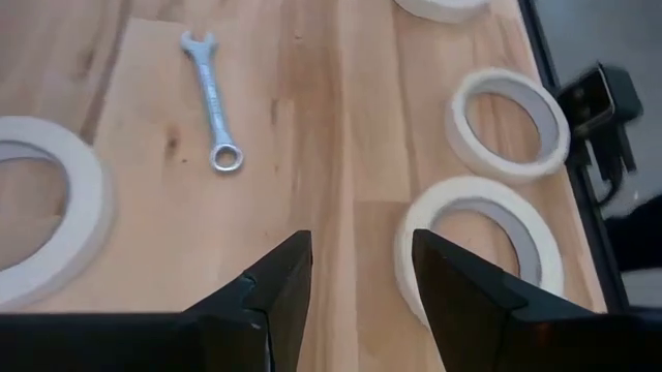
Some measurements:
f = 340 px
Q1. With the camera held level facing north, which way from centre lies the tape roll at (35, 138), west or east?
A1. west

Q2. Say someone nudges the tape roll straight away from the middle of the picture. Would it slide left or right?
A2. left

